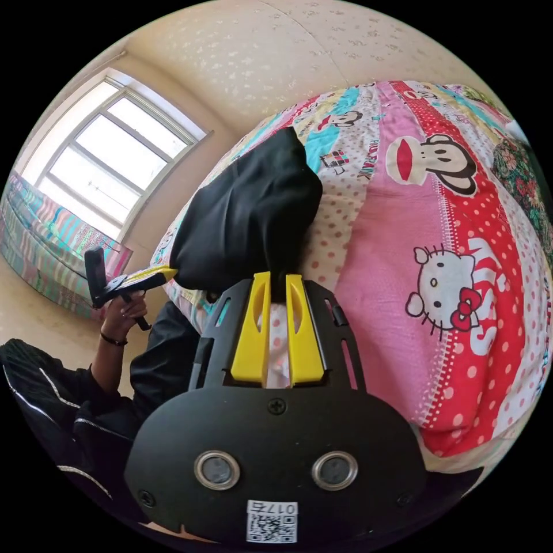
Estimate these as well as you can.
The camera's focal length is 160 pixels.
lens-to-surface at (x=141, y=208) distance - 909 millimeters
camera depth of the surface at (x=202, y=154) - 1106 millimeters
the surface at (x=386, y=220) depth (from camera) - 142 millimeters
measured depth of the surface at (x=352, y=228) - 162 millimeters
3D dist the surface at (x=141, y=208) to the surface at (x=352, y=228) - 1454 millimeters
